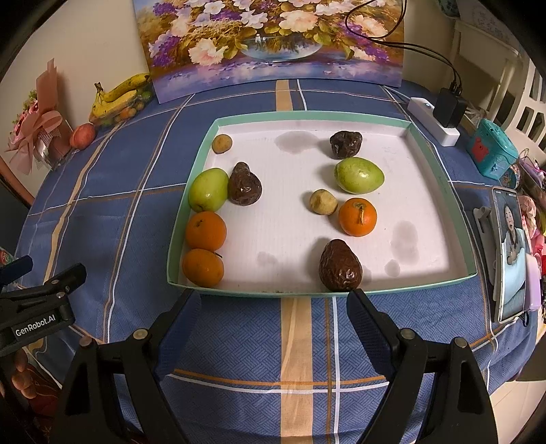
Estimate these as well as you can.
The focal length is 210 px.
Does dragging the power strip rightward take it away from the middle of the image? Yes
From the camera's view, the space between the small tan fruit at pixel (323, 202) and the power strip lies on which side of the small tan fruit at pixel (323, 202), right or left? Right
Is the claim 'the shallow white tray at pixel (418, 245) is not on the right side of the photo' correct? No
Reading the image from its top edge downward, does the power strip come before the green fruit at pixel (357, 175)? Yes
